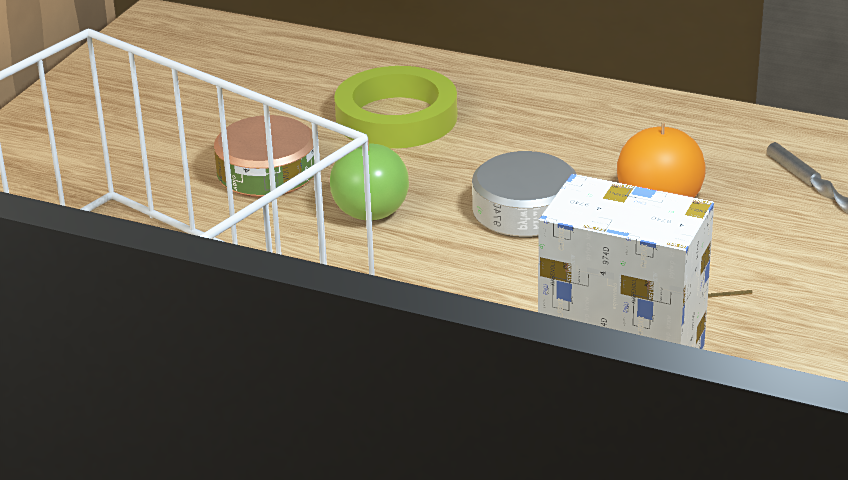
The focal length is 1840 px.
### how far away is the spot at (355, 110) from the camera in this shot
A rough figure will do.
5 ft.

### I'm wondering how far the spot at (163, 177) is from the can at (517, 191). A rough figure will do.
1 ft.

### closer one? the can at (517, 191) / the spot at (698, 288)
The spot at (698, 288).

